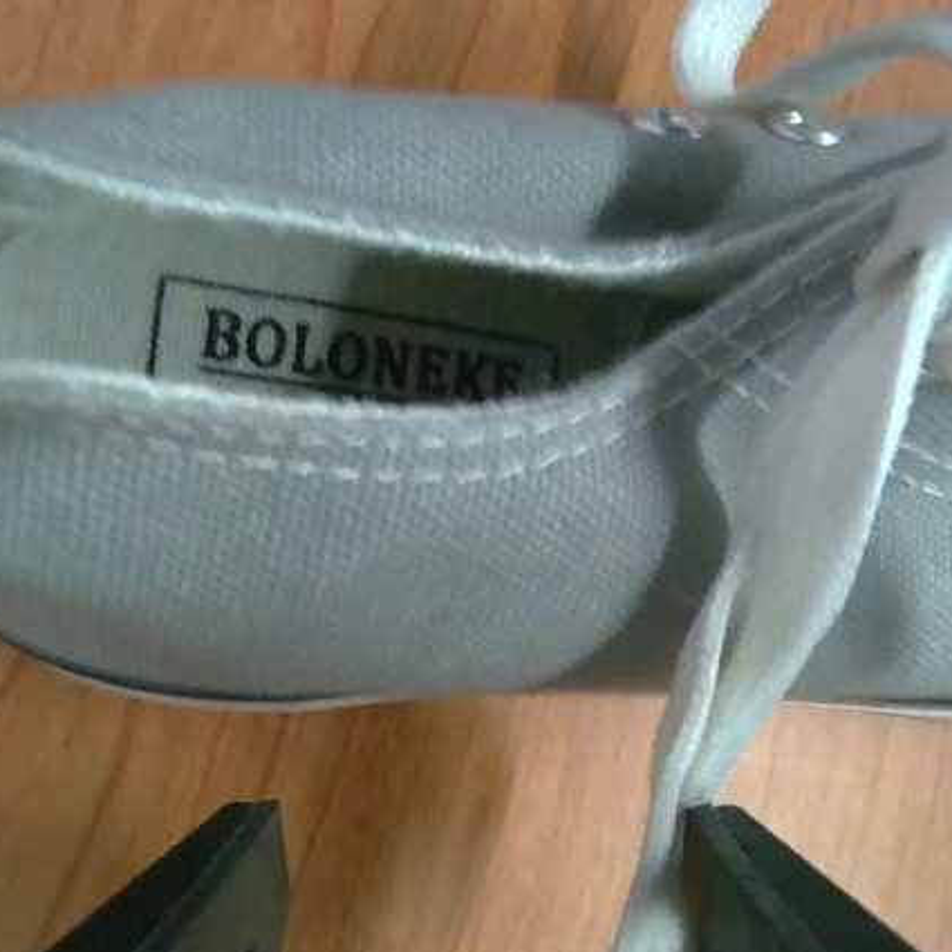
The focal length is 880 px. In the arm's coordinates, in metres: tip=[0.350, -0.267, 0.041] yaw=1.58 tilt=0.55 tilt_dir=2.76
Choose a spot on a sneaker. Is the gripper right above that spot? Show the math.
Sneaker: pixel (368, 493)
Spot straight below the gripper: (436, 800)
Offset right in the picture ~ -0.016 m
Offset up in the picture ~ 0.036 m
Picture right, in the arm's axes = (cos(yaw), sin(yaw)) = (cos(1.58), sin(1.58)) = (-0.009, 1.000)
Picture up, in the arm's axes = (-sin(yaw), cos(yaw)) = (-1.000, -0.009)
Move = offset right * picture right + offset up * picture up = -0.016 * (-0.009, 1.000) + 0.036 * (-1.000, -0.009) = (-0.036, -0.016) m
New position = tip + move = (0.350, -0.267) + (-0.036, -0.016) = (0.314, -0.283) m
Distance to move = sqrt((-0.036)**2 + (-0.016)**2) = 0.039 m
Lined up (within 0.02 m)? 0.039 >= 0.02, so no
